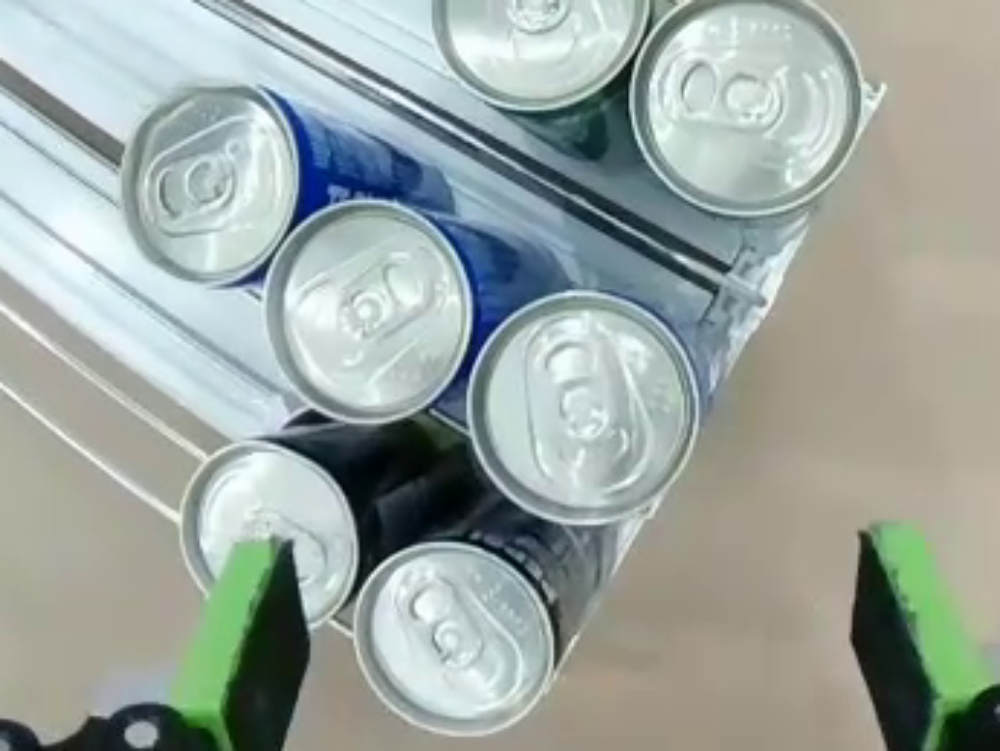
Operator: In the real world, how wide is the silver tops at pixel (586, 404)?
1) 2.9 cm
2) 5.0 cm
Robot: 2
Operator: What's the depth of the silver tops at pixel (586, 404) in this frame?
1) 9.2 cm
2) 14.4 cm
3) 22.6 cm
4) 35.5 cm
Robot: 3
